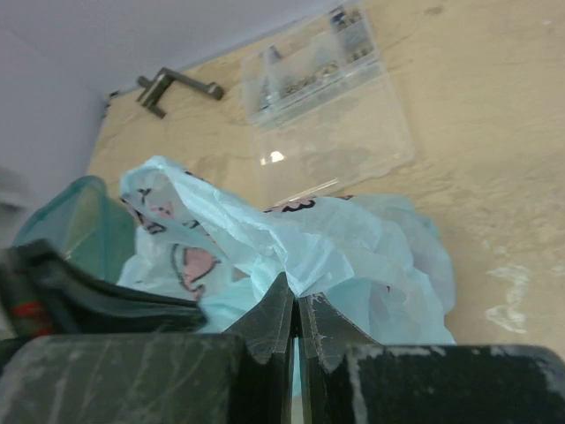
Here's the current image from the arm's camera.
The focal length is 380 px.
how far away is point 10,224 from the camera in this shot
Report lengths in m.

0.172 m.

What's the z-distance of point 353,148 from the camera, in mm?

472 mm.

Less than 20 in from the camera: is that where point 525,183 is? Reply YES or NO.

YES.

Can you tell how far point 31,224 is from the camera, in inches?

26.7 in.

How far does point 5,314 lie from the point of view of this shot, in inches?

7.0 in.

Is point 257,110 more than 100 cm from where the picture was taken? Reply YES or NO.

NO.

